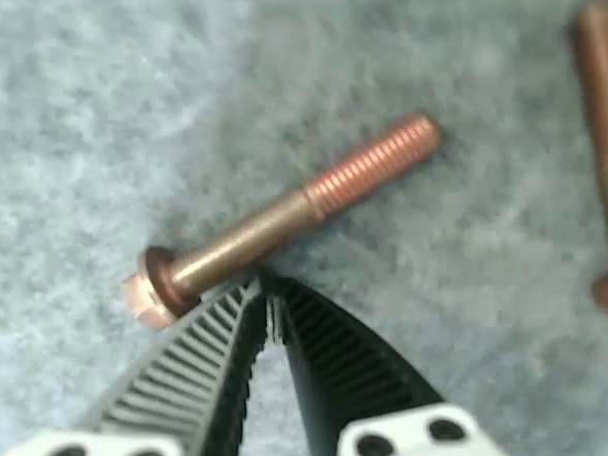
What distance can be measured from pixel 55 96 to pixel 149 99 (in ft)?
0.07

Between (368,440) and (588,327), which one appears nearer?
(368,440)

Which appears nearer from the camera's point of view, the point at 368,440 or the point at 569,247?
the point at 368,440

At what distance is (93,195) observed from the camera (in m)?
0.11

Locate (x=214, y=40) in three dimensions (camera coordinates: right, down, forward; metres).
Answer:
(-0.019, -0.039, 0.099)

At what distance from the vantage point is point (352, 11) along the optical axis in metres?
0.10

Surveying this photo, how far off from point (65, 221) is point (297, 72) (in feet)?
0.22

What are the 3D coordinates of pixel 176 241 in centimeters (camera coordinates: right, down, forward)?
(-3.2, 0.4, 11.9)

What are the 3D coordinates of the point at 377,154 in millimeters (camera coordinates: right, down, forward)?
(16, -16, 103)

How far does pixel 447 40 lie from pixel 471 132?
21 millimetres

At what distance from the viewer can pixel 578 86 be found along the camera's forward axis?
10.2cm

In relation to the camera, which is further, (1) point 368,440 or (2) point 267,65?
(2) point 267,65

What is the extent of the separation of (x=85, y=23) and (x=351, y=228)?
0.07m

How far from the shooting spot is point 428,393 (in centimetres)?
8.5

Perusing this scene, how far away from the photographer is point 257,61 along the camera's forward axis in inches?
3.98

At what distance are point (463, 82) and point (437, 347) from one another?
7.2cm

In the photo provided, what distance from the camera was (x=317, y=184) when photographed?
107 mm

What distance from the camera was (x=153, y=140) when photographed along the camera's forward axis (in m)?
0.11

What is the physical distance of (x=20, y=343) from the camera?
132 millimetres

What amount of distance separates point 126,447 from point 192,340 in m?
0.03

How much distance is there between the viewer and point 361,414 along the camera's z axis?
81 millimetres
